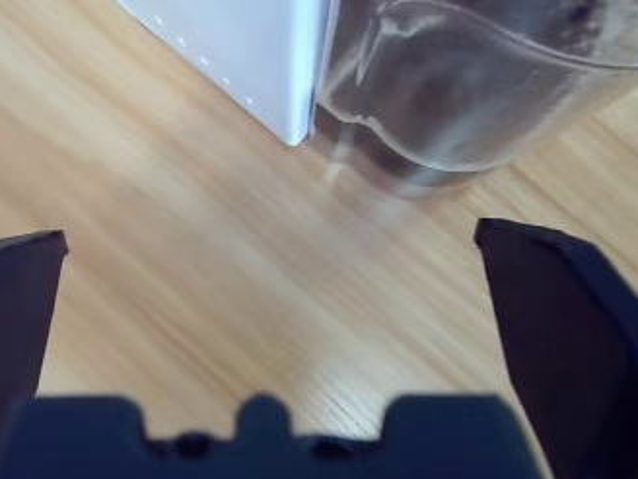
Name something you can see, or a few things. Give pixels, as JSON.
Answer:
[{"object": "water tank", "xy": [537, 20]}]

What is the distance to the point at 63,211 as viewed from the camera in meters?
0.235

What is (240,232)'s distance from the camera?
0.785 feet

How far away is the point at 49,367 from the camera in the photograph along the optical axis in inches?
8.99

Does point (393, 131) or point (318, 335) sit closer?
point (393, 131)

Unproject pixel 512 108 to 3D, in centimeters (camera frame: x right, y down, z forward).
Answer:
(4.2, -2.8, 13.2)

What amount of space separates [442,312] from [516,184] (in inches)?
2.41

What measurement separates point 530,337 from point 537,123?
0.186 feet

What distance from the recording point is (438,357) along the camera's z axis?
0.239 m

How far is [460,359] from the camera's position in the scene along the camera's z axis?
0.240 metres

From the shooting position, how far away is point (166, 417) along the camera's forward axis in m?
0.229

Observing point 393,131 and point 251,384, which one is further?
point 251,384

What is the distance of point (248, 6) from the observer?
0.148 m

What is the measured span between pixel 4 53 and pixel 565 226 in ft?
0.811

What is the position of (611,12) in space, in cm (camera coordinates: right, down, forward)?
(4.0, -3.1, 8.5)

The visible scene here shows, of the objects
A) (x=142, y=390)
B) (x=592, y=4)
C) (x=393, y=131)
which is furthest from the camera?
(x=142, y=390)

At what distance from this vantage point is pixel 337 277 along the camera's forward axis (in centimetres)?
24.0

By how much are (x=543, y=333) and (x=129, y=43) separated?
21.0 centimetres
